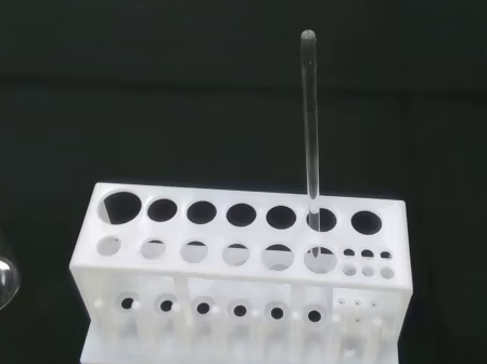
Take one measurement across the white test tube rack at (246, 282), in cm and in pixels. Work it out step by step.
Real size ≈ 22.6 cm
Edges: (72, 273), (411, 292)
Size in the image = √((411 - 72)² + (292 - 273)²) = 340 px
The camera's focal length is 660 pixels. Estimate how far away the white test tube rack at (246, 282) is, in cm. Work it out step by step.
Distance = focal length · real size / size in the image = 660 · 22.6 / 340 = 43.9 cm
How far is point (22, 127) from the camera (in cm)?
64.7
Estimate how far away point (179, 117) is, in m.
0.65
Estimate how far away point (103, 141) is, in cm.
63.4
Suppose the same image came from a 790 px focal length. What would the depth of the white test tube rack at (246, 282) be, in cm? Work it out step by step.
Distance = focal length · real size / size in the image = 790 · 22.6 / 340 = 52.5 cm
